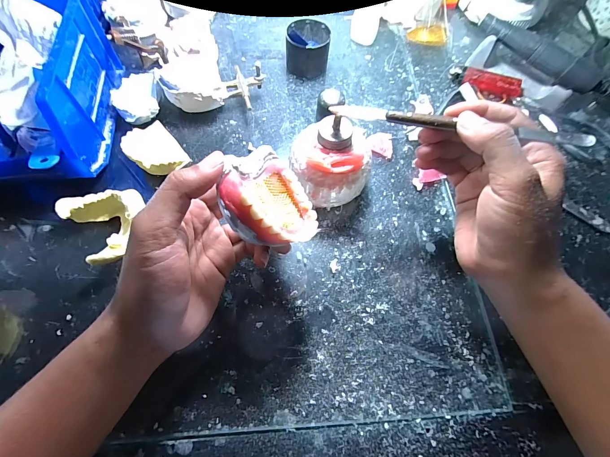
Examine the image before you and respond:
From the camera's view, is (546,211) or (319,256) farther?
(319,256)

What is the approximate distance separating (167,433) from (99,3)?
481 millimetres

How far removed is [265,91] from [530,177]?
285 millimetres

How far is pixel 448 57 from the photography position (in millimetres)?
398

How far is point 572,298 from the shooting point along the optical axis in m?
0.183

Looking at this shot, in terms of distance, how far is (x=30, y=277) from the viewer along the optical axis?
246 mm

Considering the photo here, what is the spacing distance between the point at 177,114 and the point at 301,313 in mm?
252

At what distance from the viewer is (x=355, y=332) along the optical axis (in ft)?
0.792

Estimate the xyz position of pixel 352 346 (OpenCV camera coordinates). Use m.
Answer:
(0.037, 0.093, 0.237)

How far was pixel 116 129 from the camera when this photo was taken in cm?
31.2

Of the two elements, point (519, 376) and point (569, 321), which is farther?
point (519, 376)

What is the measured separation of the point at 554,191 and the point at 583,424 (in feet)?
0.498

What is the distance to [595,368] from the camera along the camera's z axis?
0.177 m

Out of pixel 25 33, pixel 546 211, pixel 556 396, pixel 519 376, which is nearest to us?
pixel 546 211

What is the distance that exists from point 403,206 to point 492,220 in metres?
0.114

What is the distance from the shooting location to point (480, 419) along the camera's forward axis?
0.725ft

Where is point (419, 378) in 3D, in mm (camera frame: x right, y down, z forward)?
(88, 115, 230)

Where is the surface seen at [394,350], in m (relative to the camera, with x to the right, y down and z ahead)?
(0.070, 0.097, 0.237)

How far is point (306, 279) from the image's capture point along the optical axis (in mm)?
258

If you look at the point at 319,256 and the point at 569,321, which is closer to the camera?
the point at 569,321

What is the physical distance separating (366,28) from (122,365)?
44.3cm

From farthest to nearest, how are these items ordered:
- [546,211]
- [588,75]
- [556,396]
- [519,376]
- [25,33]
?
[588,75], [25,33], [519,376], [556,396], [546,211]

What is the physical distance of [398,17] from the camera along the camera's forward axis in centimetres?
42.3
